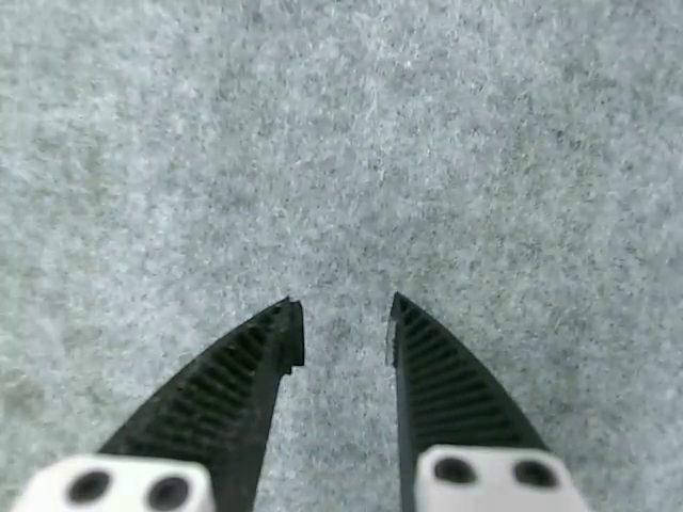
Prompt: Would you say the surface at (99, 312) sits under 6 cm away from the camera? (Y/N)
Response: N

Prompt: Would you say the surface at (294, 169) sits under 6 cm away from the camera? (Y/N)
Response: N

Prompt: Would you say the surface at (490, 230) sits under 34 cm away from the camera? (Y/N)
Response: Y

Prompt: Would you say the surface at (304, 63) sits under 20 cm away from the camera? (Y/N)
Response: Y

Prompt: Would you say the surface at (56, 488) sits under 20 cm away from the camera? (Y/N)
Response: Y

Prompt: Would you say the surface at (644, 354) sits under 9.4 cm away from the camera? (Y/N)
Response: N

